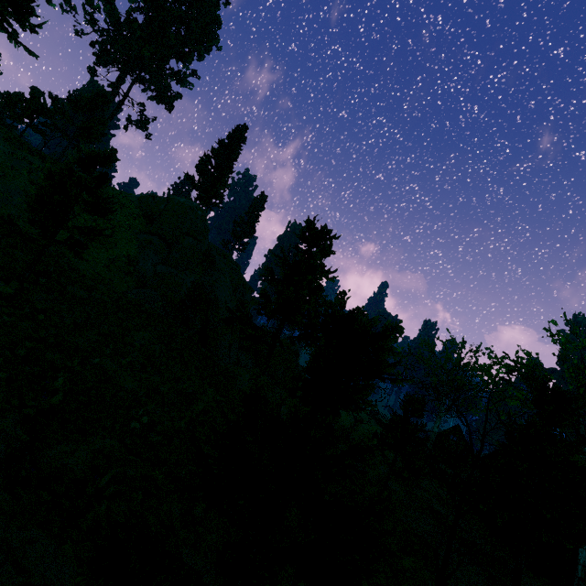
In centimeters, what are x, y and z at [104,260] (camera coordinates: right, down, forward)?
(-1416, -245, 2205)

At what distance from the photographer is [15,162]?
2194 cm

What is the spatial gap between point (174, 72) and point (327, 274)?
45.1 m

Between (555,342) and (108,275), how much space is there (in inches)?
1162

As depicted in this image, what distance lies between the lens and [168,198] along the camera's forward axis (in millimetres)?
28281

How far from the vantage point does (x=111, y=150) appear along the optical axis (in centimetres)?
1166

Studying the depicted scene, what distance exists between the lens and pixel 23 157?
23078mm

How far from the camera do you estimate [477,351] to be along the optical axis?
125ft

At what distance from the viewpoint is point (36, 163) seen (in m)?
23.6

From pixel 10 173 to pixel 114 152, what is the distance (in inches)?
635

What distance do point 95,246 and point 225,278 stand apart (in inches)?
456

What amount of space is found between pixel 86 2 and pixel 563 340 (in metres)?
54.0

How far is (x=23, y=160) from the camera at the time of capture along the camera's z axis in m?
22.6

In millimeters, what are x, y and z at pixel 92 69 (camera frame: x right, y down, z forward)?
(-26843, -30037, 39312)

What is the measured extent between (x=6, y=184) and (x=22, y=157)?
4731mm

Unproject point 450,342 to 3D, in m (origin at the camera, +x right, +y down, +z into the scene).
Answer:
(21.60, 6.82, 40.06)

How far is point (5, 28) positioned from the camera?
1531cm

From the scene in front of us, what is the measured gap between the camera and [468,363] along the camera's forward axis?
40.5m
